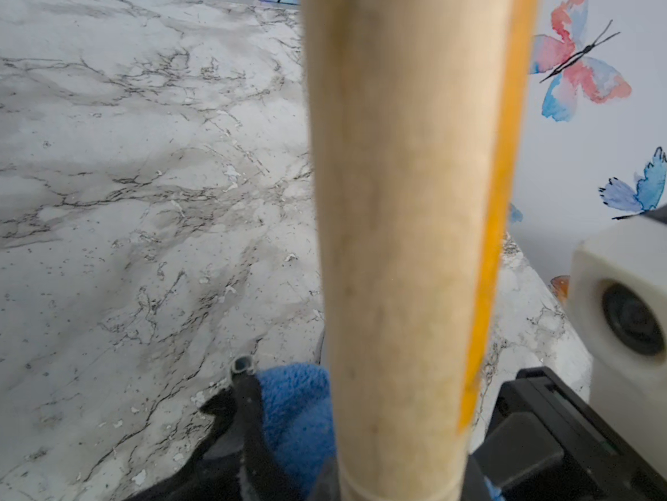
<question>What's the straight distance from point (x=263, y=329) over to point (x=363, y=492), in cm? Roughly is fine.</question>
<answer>About 26 cm</answer>
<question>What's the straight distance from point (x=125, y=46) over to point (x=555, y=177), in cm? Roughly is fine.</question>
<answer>About 55 cm</answer>
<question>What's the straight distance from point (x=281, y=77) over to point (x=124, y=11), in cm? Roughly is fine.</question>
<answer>About 16 cm</answer>
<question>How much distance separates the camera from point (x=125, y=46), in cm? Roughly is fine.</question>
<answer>About 38 cm</answer>
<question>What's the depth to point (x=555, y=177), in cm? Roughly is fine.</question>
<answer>About 55 cm</answer>
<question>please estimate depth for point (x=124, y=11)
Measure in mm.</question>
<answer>About 405 mm</answer>
